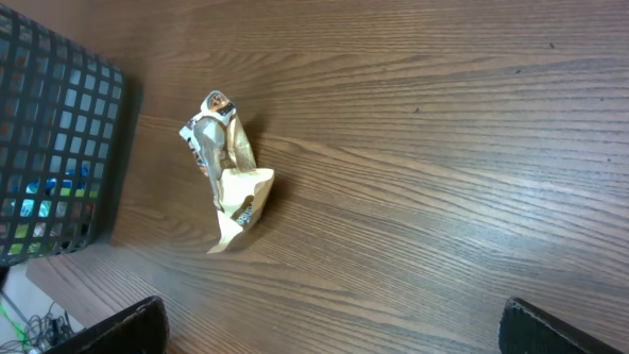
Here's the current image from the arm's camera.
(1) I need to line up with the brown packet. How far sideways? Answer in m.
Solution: Roughly 0.145 metres to the left.
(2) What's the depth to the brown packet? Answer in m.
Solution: About 0.413 metres.
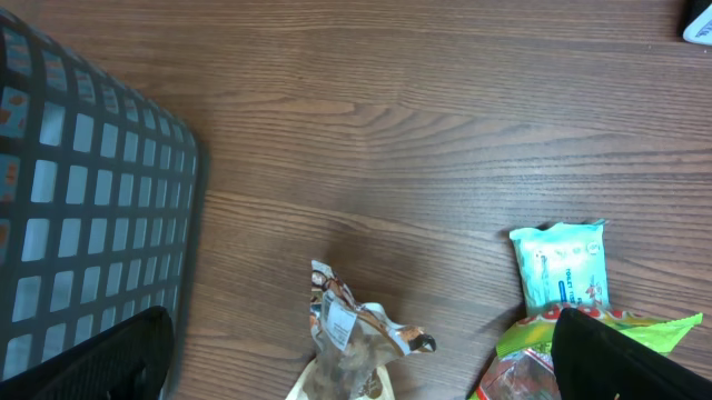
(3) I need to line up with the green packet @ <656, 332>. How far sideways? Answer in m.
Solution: Roughly 0.224 metres to the right.
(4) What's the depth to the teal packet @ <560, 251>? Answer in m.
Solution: About 0.324 metres.
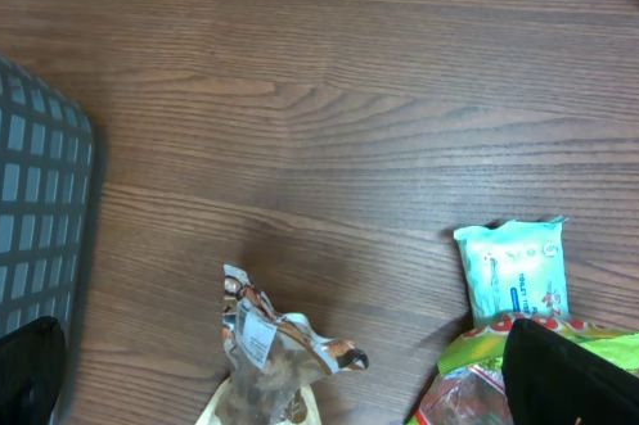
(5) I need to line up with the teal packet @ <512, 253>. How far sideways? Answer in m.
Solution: Roughly 0.183 metres to the right.
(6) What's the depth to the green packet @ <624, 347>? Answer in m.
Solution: About 0.265 metres.
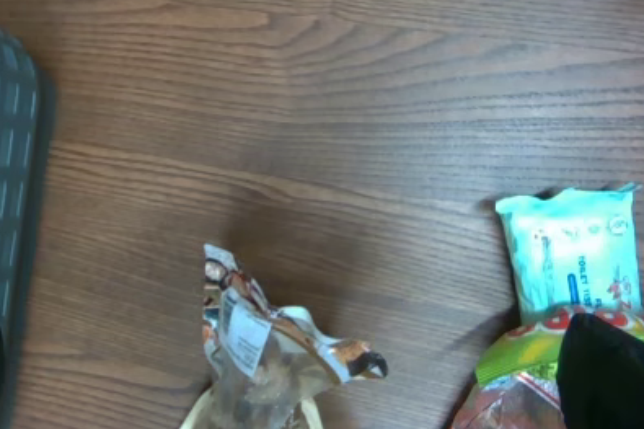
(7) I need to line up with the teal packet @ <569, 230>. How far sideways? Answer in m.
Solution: Roughly 0.183 metres to the right.
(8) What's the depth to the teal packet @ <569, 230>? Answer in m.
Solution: About 0.324 metres.
